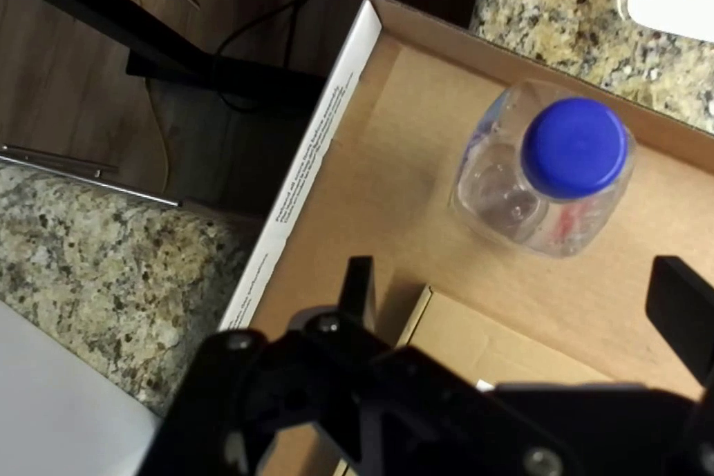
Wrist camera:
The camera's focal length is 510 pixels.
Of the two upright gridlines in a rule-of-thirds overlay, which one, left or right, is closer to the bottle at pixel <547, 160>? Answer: right
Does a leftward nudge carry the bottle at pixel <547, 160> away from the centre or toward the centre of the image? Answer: toward the centre
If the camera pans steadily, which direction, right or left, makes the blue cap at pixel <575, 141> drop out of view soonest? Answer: left
